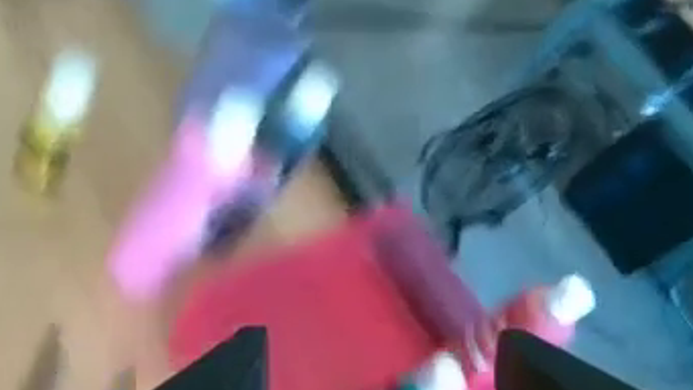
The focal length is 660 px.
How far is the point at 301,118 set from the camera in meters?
0.447

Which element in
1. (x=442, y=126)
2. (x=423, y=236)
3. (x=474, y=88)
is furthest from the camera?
(x=474, y=88)

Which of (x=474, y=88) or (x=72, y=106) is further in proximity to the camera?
(x=474, y=88)

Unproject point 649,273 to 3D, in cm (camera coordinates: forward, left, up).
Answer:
(296.7, -135.5, -35.3)

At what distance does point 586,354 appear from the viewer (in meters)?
2.317

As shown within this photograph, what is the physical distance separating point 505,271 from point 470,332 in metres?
1.877

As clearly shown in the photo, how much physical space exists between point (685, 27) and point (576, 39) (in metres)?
0.504

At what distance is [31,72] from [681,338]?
2894 millimetres

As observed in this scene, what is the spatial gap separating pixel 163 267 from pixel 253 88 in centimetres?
17.2

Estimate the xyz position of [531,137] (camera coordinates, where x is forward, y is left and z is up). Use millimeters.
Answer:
(2064, -567, 175)

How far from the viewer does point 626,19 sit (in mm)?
2993

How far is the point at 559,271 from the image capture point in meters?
2.559

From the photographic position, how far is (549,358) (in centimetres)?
9.1

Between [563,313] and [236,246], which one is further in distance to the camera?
[236,246]

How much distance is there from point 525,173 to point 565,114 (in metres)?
0.214

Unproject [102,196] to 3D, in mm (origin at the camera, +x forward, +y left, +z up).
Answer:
(498, 186, -1)

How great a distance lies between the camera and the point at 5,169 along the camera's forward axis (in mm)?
465

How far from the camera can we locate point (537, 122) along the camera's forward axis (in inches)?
81.22

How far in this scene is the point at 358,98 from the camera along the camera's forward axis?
2.497 metres

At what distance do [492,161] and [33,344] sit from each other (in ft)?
6.036

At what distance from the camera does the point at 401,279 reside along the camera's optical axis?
615mm

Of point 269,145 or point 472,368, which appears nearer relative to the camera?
point 269,145

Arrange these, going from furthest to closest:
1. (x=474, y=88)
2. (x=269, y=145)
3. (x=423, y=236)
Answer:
(x=474, y=88)
(x=423, y=236)
(x=269, y=145)
